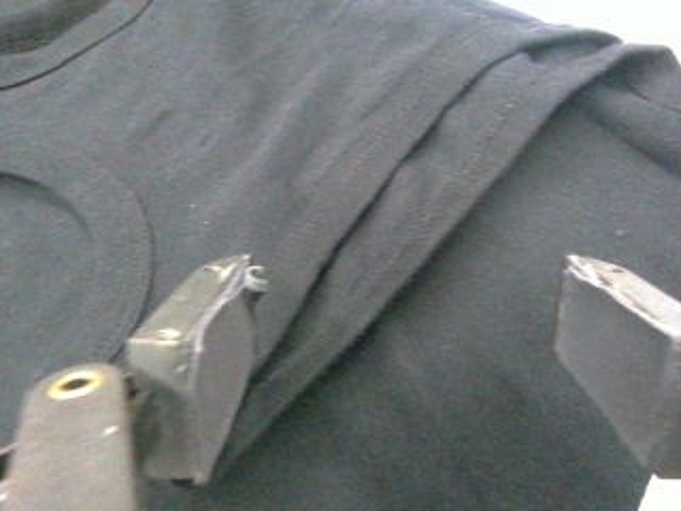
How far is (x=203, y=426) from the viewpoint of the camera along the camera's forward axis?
72 millimetres

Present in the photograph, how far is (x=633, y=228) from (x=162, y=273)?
0.13 meters

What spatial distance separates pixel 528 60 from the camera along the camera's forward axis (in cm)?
16.1

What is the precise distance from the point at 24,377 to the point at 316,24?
0.527 feet

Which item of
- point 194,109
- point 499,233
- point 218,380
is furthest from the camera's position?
point 194,109

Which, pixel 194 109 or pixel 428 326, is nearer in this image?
pixel 428 326

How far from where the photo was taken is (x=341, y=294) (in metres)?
0.13

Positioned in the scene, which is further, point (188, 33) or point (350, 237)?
point (188, 33)

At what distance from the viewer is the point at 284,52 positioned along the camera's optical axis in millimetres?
185

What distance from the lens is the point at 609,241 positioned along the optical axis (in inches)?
4.50

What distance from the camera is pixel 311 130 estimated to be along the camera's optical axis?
0.16 metres

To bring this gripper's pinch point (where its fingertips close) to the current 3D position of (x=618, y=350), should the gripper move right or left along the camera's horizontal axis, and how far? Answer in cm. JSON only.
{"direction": "right", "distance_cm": 3.3}

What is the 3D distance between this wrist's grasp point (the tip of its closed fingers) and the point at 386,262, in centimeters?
1.8

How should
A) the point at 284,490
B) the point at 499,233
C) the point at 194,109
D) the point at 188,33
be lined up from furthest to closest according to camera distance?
1. the point at 188,33
2. the point at 194,109
3. the point at 499,233
4. the point at 284,490

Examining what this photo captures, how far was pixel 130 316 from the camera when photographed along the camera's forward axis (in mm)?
117

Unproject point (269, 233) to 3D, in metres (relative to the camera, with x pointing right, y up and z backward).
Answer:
(-0.021, 0.007, -0.140)

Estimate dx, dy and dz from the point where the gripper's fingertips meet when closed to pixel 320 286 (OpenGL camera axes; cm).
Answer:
(-2.0, -0.2, -2.0)

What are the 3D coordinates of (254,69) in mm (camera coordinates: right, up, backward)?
(-33, 73, -182)

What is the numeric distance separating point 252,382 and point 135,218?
75 millimetres

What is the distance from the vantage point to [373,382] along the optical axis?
0.12 m

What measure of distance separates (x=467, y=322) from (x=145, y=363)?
8.3cm

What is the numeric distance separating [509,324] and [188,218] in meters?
0.10

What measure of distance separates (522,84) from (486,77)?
0.01 m

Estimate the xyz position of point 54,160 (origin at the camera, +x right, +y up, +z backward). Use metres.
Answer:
(-0.101, 0.034, -0.168)

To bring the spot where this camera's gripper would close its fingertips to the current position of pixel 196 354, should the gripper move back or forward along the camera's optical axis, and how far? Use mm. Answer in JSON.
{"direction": "back", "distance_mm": 42}

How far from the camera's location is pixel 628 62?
15.8 centimetres
